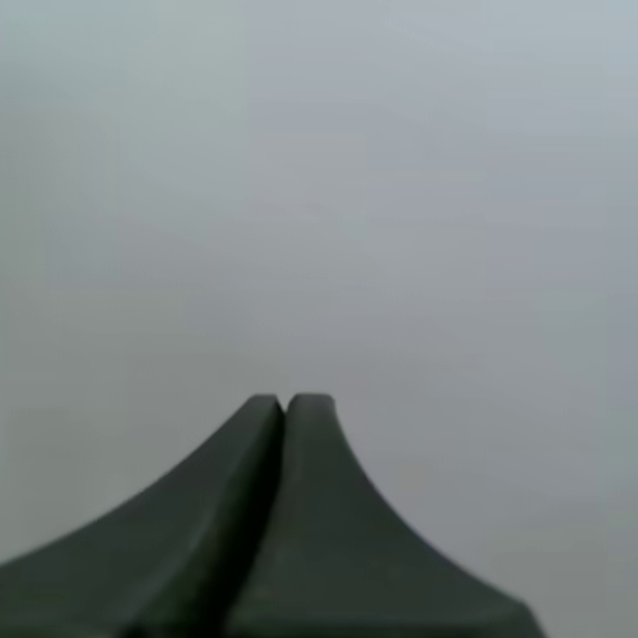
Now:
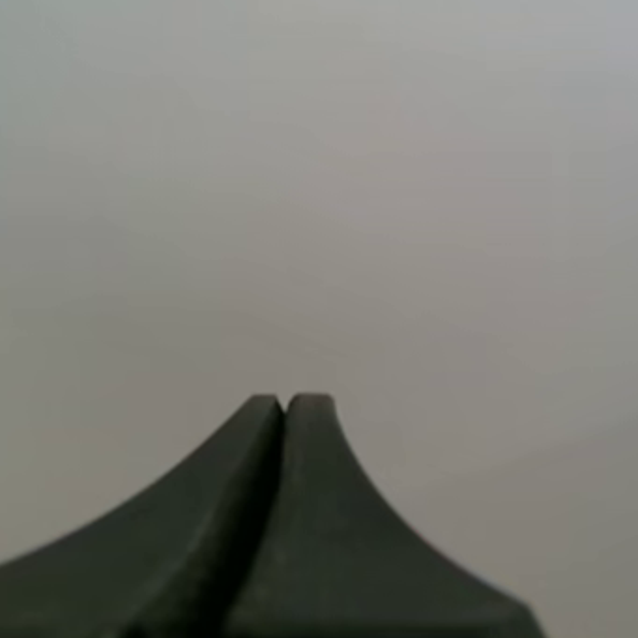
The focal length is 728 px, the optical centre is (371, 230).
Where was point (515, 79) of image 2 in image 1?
[495, 120]
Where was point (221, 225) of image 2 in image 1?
[190, 281]
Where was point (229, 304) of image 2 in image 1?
[199, 364]
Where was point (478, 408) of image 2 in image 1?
[466, 469]
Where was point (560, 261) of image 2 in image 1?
[548, 310]
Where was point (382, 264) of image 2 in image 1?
[361, 319]
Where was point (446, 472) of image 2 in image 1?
[435, 538]
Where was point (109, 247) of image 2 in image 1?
[72, 307]
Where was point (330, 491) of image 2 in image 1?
on the gripper
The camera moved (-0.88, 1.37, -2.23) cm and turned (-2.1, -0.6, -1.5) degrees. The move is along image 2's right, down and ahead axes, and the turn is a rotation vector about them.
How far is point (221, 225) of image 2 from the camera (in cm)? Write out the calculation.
Same point in image 1: (190, 281)
Lens distortion: small
Corrected for the turn = (190, 281) rotated by (2.1, 0.6, 1.5) degrees = (197, 250)
Parallax in y = 250 − 225 = 25 px
Pixels from centre = 250 − 230 = 20 px
Depth = (focal length × move down − pixels from centre × move ahead) / parallax = (728 × 1.37 − 20 × (-2.23)) / 25 = (997.36 − (-44.6)) / 25 = 1041.96 / 25 = 41.7 cm
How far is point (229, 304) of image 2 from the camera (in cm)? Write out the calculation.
Same point in image 1: (199, 364)
Lens distortion: small
Corrected for the turn = (199, 364) rotated by (2.1, 0.6, 1.5) degrees = (205, 332)
Parallax in y = 332 − 304 = 28 px
Pixels from centre = 332 − 230 = 102 px
Depth = (focal length × move down − pixels from centre × move ahead) / parallax = (728 × 1.37 − 102 × (-2.23)) / 28 = (997.36 − (-227.46)) / 28 = 1224.82 / 28 = 43.7 cm
